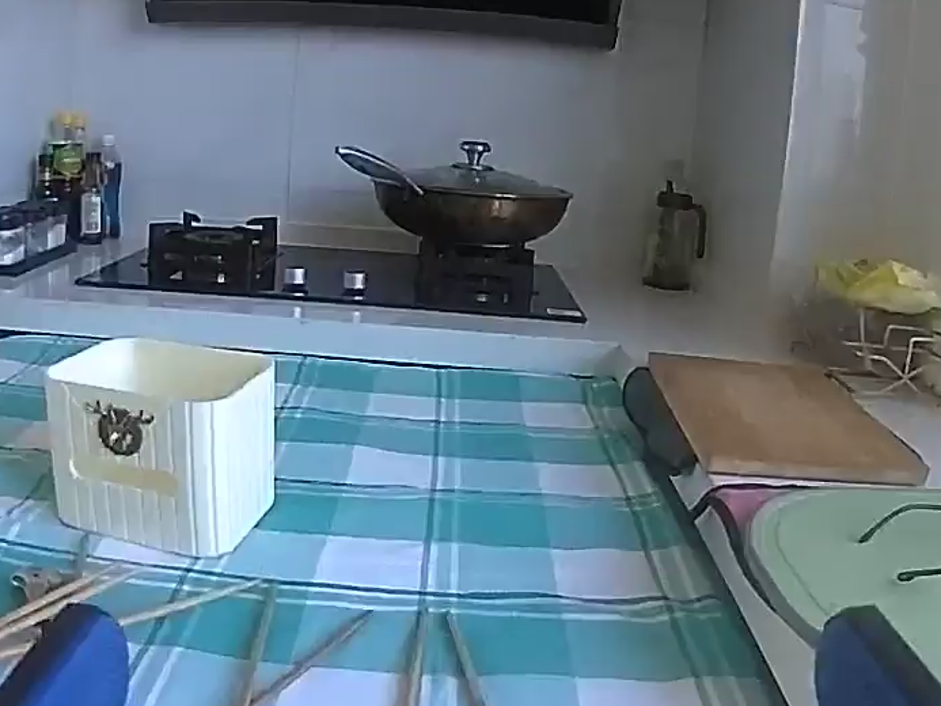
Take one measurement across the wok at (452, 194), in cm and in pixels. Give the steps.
Physical size ≈ 29.8 cm
Edges: (376, 194), (569, 194)
Size in pixels = 569 - 376 = 193 px
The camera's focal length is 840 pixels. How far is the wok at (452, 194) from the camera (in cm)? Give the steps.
Depth = focal length * physical size / size in pixels = 840 * 29.8 / 193 = 129.7 cm
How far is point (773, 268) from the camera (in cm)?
113.9
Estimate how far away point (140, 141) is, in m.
1.549
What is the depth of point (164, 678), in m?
0.452
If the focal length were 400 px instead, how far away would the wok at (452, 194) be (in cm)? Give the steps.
Depth = focal length * physical size / size in pixels = 400 * 29.8 / 193 = 61.8 cm
